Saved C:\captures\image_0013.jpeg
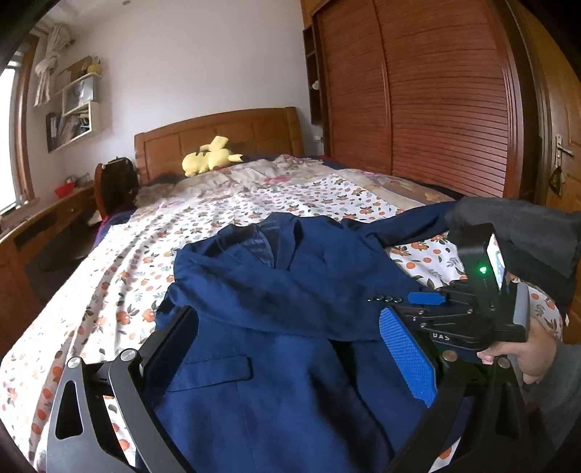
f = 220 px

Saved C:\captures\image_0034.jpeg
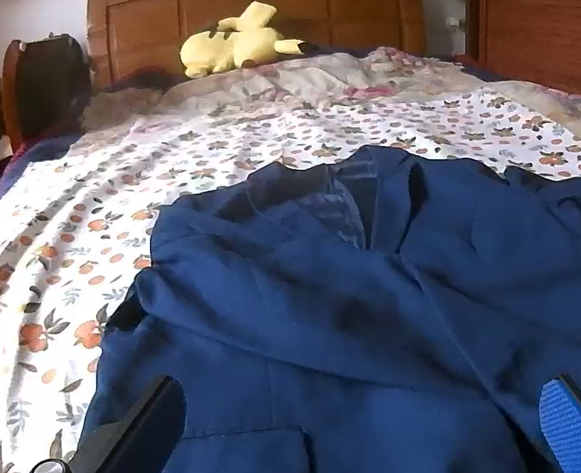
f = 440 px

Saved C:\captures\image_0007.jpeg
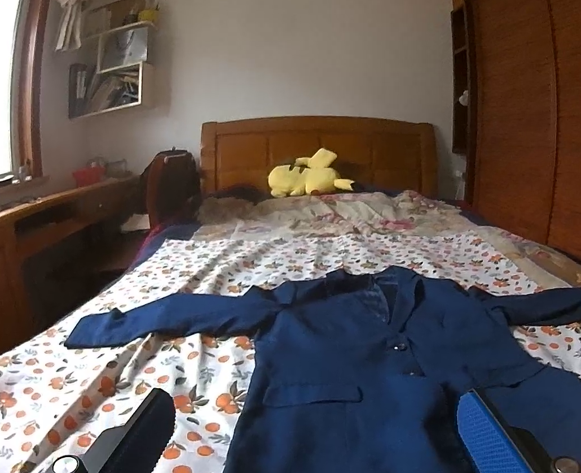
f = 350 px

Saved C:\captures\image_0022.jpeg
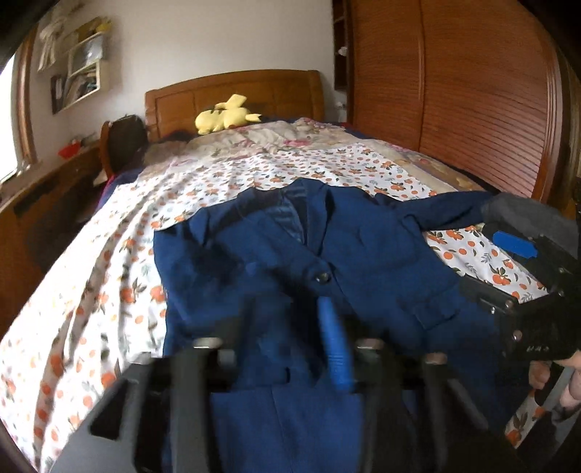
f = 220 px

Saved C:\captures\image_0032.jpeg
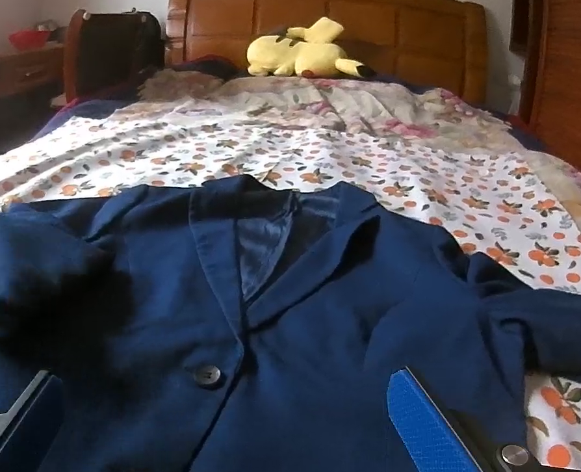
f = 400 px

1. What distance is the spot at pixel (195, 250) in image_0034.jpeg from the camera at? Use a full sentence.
Looking through the camera, the spot at pixel (195, 250) in image_0034.jpeg is about 40.9 cm away.
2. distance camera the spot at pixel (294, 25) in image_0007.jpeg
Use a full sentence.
The camera is separated from the spot at pixel (294, 25) in image_0007.jpeg by 202.3 cm.
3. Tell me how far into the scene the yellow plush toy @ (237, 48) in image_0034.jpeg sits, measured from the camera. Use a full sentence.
By my estimate, the yellow plush toy @ (237, 48) in image_0034.jpeg is 156.7 cm from the camera.
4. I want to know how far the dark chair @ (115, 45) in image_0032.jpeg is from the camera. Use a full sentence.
The z-distance from the camera to the dark chair @ (115, 45) in image_0032.jpeg is 125.2 cm.
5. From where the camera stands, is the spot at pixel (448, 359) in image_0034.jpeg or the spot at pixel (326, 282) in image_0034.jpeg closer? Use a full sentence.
Of the spot at pixel (448, 359) in image_0034.jpeg and the spot at pixel (326, 282) in image_0034.jpeg, the shallower in depth is the spot at pixel (448, 359) in image_0034.jpeg.
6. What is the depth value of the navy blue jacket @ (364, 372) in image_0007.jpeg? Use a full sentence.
From the lens, the navy blue jacket @ (364, 372) in image_0007.jpeg is about 48.1 cm away.
